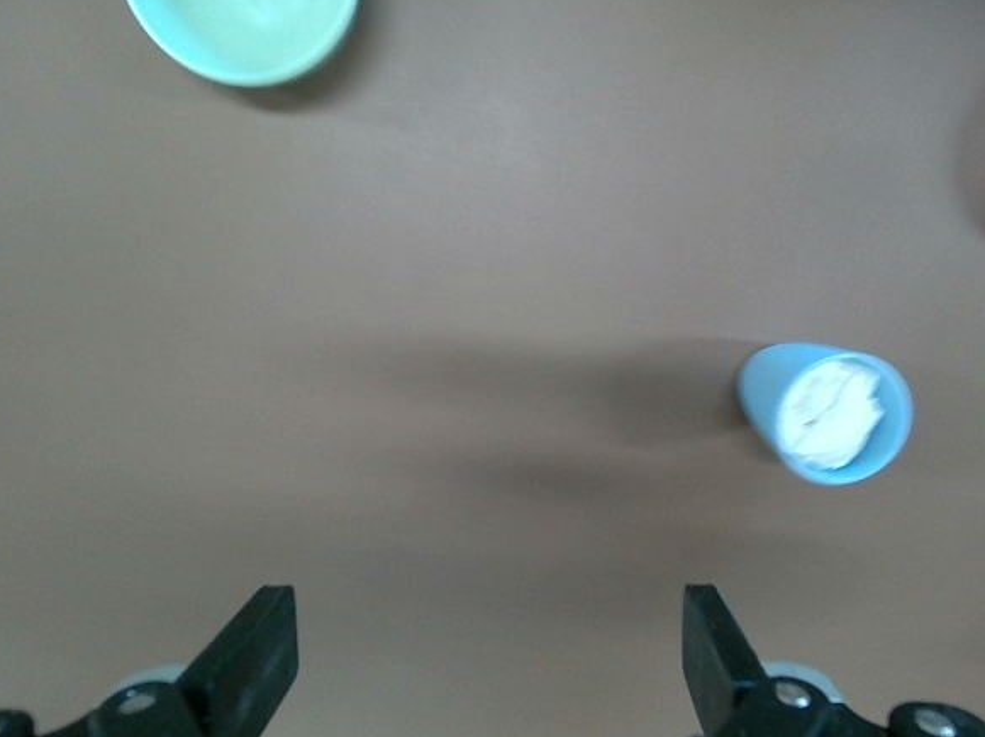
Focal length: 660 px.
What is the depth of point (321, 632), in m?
0.507
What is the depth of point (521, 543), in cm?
49.8
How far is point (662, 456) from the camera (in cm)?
49.0
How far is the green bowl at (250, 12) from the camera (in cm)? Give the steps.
Physical span ~ 12.5 cm
Opposite edges: (134, 11), (353, 11)
Apparent span = 353 - 134 = 219 px
Distance = focal length * physical span / apparent span = 660 * 12.5 / 219 = 37.7 cm
